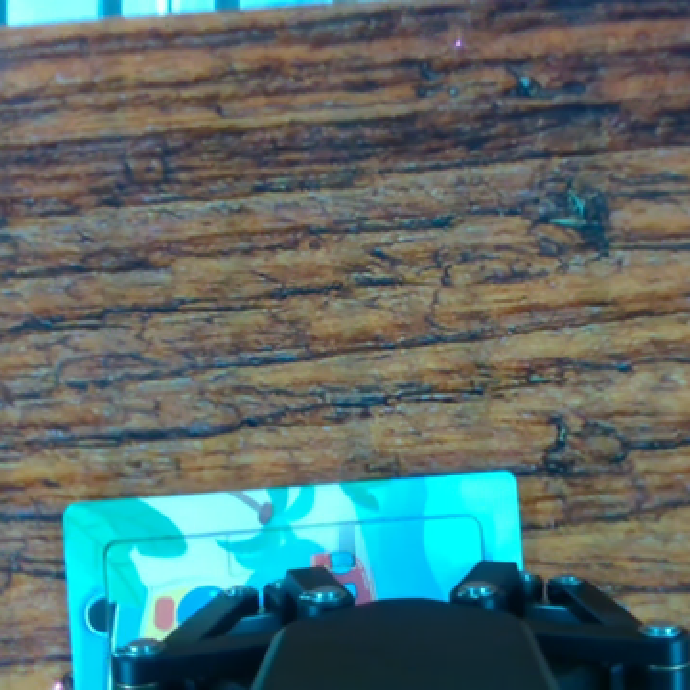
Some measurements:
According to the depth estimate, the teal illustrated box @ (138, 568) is 11.3 inches from the camera.
